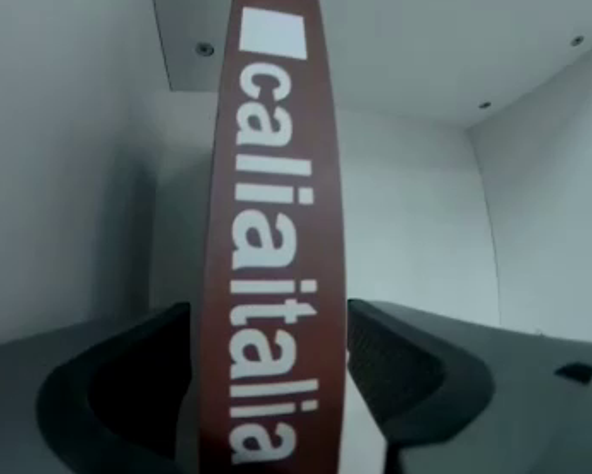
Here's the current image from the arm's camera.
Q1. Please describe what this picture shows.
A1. An upright, dark red, book-like object printed with the word "caliaitalia" stands between two dark gripper fingers inside a pale enclosure.

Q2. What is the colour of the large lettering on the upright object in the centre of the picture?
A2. White

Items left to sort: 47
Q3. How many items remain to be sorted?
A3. There are 47 items left to sort.

Q4. whether the upright dark red hardcover book located at <272, 163> is farther from the viewer than the point at <137, 33>
True or false?
A4. False.

Q5. depth of the point at <426, 105>
Measure in cm. Round it. Reply in plain English.
A5. The point at <426, 105> sits about 24 centimetres away.

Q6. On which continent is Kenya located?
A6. Kenya is located in Africa.

Q7. i need the depth for the point at <125, 117>
Measure in cm. Round it. Reply in plain English.
A7. Around 10 centimetres.

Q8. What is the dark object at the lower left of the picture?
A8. A gripper finger

